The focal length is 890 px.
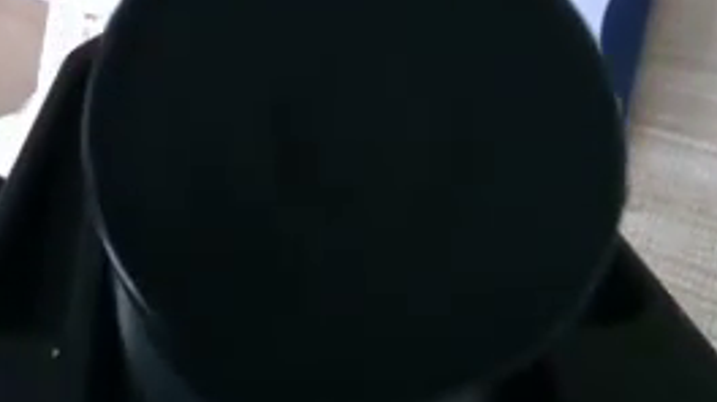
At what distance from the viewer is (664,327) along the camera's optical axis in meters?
0.089

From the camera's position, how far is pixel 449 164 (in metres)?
0.066

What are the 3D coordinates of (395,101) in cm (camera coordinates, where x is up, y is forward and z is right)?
(0.7, 6.6, 0.2)

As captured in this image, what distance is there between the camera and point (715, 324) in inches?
13.77

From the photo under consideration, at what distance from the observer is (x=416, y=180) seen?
0.065 m

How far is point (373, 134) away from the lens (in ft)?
0.215

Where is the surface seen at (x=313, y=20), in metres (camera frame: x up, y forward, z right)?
(0.014, 0.067, -0.003)

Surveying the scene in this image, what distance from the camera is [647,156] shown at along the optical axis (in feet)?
1.207

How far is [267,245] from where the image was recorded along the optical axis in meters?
0.063

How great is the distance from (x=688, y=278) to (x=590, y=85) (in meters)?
0.306

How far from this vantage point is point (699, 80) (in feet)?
1.172

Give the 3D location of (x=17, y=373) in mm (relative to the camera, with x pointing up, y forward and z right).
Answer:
(-15, 76, -30)

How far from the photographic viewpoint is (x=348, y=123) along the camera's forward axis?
0.065 m
